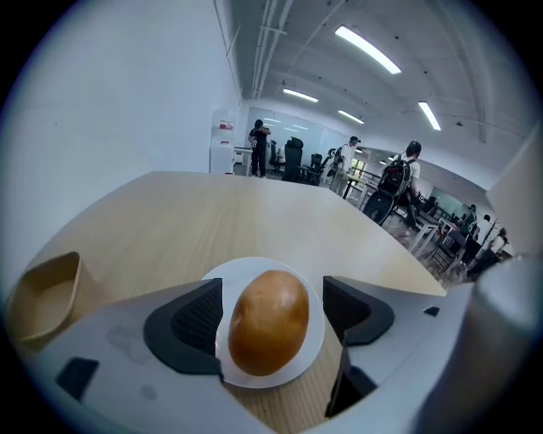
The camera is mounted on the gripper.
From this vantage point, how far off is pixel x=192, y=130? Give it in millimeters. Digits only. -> 820
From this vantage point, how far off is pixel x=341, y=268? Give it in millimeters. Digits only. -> 201
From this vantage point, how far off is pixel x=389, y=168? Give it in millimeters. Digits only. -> 1122
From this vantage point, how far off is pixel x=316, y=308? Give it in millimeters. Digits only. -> 119
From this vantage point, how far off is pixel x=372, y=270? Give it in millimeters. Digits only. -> 202
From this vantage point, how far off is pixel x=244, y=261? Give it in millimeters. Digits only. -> 161
